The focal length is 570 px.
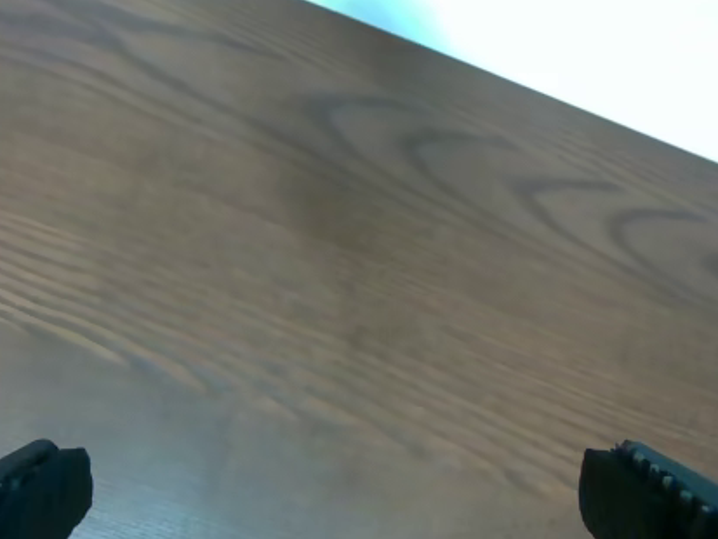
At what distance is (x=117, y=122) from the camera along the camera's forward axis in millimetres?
452

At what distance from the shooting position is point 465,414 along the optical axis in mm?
455

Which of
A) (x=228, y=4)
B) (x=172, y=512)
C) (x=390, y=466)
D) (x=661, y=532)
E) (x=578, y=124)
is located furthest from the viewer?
(x=578, y=124)

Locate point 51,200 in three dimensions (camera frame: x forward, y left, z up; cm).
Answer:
(42.7, 23.8, 5.3)

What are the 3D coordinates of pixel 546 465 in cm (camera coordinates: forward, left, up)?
(45.9, -15.1, -15.8)

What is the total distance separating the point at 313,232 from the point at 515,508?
0.272 m

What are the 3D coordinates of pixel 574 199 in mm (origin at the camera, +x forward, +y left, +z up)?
(523, -196, 64)

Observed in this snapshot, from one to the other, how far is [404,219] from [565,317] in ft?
0.537

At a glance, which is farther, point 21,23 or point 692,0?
point 21,23

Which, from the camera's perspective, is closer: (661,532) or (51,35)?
(661,532)

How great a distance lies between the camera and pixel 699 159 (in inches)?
22.20

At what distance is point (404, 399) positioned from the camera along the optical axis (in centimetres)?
44.8

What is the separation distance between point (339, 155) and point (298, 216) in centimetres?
6.7

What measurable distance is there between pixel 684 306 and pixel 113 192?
50.4cm

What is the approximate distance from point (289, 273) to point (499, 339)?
183 millimetres

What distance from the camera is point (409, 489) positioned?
1.418ft

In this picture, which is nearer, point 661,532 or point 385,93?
point 661,532

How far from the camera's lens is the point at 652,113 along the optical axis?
1.740 ft

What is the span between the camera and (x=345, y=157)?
48.6cm

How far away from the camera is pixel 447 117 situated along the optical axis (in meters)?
0.516

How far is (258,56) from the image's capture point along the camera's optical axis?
1.612 ft

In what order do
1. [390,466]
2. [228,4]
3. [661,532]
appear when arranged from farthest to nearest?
[228,4] → [390,466] → [661,532]

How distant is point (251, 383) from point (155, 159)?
19.6 cm
